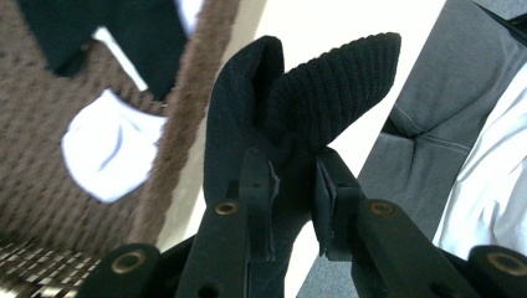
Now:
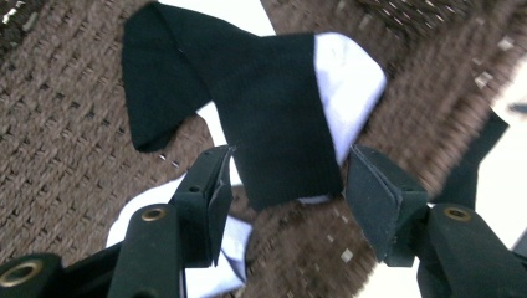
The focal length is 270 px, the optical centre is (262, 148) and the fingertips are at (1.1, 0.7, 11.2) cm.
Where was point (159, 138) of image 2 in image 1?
[72, 59]
